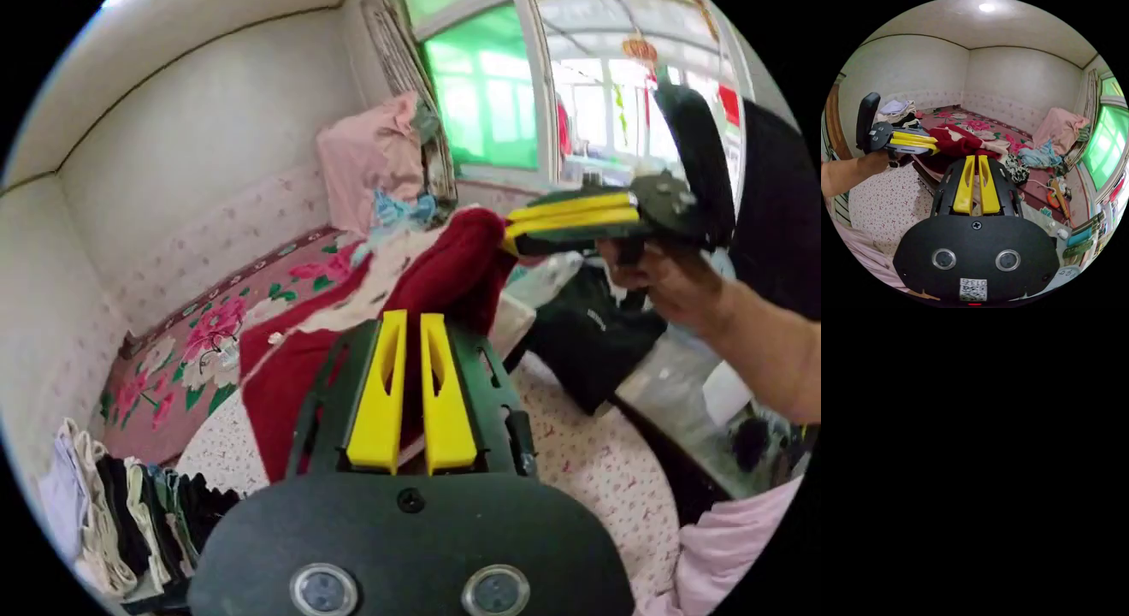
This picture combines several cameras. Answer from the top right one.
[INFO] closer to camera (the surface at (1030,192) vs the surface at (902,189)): The surface at (902,189).
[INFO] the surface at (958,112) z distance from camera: 7.2 ft.
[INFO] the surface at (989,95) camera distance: 6.3 ft.
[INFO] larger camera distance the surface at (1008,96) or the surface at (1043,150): The surface at (1008,96).
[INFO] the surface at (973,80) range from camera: 6.3 ft.
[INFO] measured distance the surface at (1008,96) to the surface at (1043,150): 4.7 ft.
